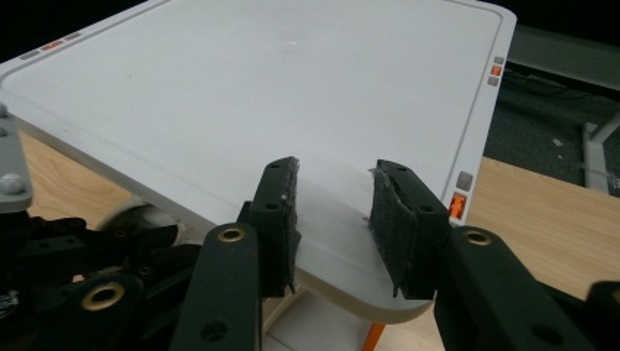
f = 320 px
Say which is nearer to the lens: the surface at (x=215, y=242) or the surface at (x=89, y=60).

surface at (x=215, y=242)

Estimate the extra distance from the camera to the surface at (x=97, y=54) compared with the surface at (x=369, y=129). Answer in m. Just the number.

0.05

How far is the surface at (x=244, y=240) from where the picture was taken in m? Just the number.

0.07

